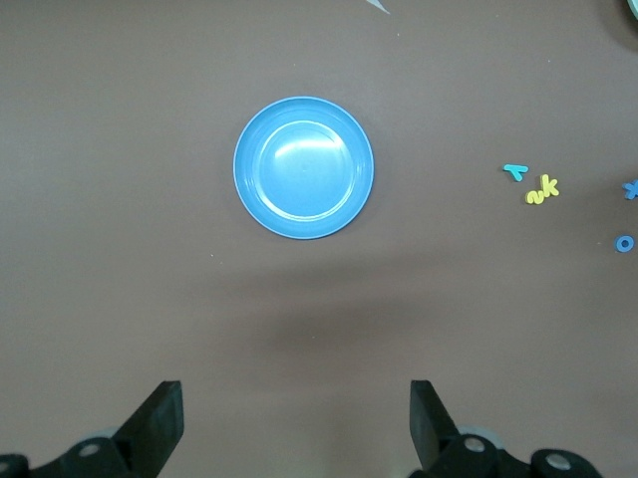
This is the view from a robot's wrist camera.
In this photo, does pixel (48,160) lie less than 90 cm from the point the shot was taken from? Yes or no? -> Yes.
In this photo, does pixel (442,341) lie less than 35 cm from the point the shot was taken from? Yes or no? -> No.
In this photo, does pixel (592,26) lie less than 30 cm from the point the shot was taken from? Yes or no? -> No.
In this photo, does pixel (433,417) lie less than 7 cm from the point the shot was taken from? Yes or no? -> No.
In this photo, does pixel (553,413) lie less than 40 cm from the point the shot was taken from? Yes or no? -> No.
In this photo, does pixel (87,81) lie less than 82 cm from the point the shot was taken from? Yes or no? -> Yes.
